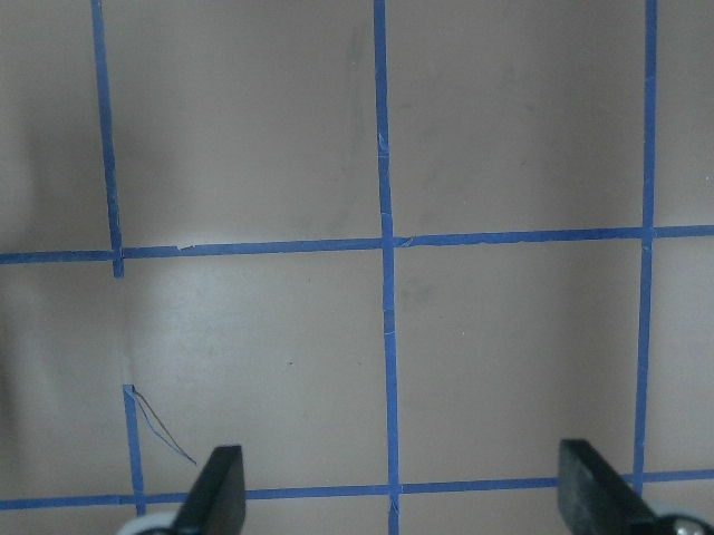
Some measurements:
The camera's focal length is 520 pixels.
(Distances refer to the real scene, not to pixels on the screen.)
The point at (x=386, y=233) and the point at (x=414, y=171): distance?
61 millimeters

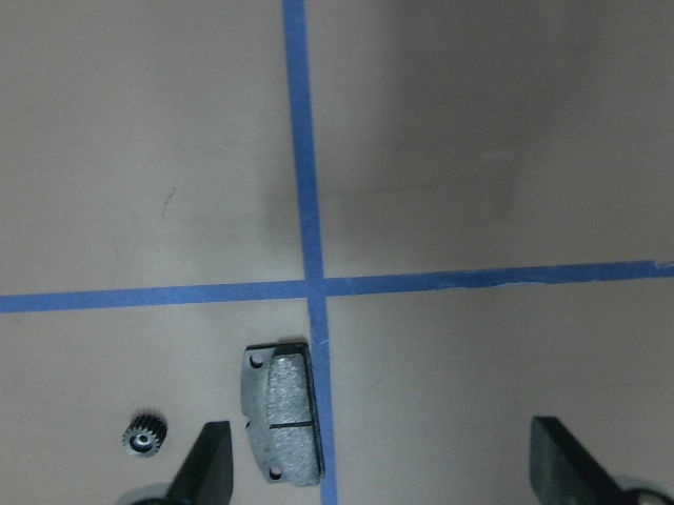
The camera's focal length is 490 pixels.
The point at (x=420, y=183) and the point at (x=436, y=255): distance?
38 millimeters

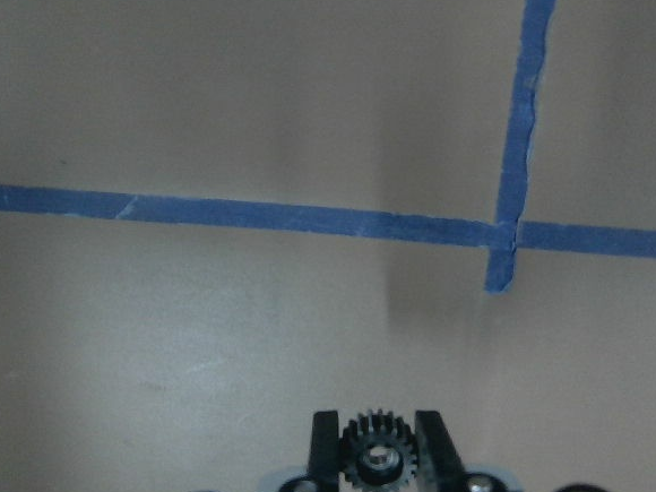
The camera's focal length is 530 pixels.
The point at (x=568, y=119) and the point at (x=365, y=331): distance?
105 millimeters

